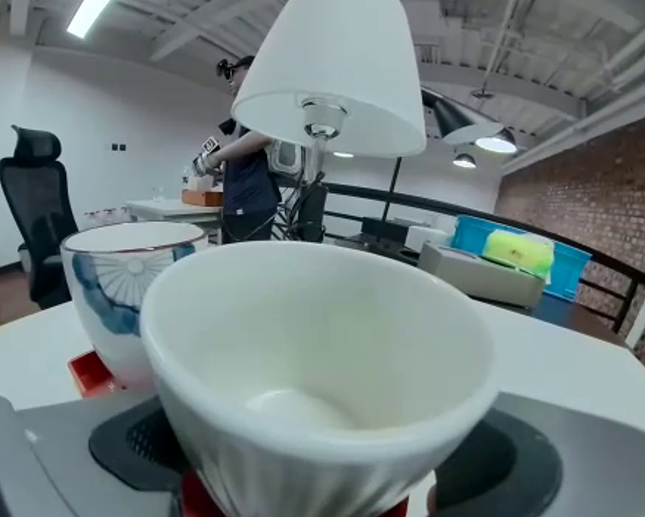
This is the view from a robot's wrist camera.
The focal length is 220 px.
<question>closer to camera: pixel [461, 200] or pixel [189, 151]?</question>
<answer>Pixel [189, 151]</answer>
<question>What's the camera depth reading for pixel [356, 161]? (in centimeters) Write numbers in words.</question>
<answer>Four hundred forty-four centimetres</answer>
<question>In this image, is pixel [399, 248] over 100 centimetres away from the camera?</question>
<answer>Nope</answer>
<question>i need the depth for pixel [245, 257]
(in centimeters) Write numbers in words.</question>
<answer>Eleven centimetres</answer>
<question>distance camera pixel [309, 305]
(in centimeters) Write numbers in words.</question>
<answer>Thirteen centimetres</answer>
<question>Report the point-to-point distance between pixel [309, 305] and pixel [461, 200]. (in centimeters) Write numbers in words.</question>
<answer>Five hundred fifty-two centimetres</answer>
